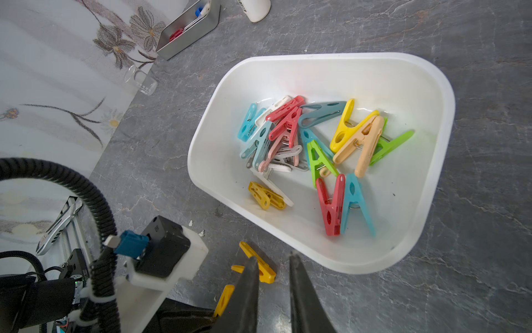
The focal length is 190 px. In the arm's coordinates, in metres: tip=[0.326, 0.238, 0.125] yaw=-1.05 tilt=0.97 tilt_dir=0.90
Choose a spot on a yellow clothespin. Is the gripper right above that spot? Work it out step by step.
Yellow clothespin: at (266, 198)
Going straight down, the gripper lands at: (325, 259)
Gap right in the picture: about -0.052 m
Gap up in the picture: about 0.058 m
Picture right, in the arm's axes = (cos(yaw), sin(yaw)) = (cos(-1.05), sin(-1.05)) = (0.498, -0.867)
Picture up, in the arm's axes = (-sin(yaw), cos(yaw)) = (0.867, 0.498)
Move = gap right * picture right + gap up * picture up = -0.052 * (0.498, -0.867) + 0.058 * (0.867, 0.498) = (0.024, 0.074) m
Goal = tip + move = (0.326, 0.238) + (0.024, 0.074) = (0.350, 0.312) m
Distance to move = sqrt(0.024^2 + 0.074^2) = 0.078 m
Lined up (within 0.02 m)? 0.078 >= 0.02, so no
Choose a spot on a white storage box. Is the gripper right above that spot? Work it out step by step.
White storage box: at (394, 83)
Going straight down, the gripper lands at: (325, 259)
Gap right in the picture: about 0.086 m
Gap up in the picture: about 0.133 m
Picture right, in the arm's axes = (cos(yaw), sin(yaw)) = (cos(-1.05), sin(-1.05)) = (0.498, -0.867)
Picture up, in the arm's axes = (-sin(yaw), cos(yaw)) = (0.867, 0.498)
Move = gap right * picture right + gap up * picture up = 0.086 * (0.498, -0.867) + 0.133 * (0.867, 0.498) = (0.158, -0.008) m
Goal = tip + move = (0.326, 0.238) + (0.158, -0.008) = (0.484, 0.230) m
Distance to move = sqrt(0.158^2 + (-0.008)^2) = 0.158 m
Lined up (within 0.02 m)? 0.158 >= 0.02, so no
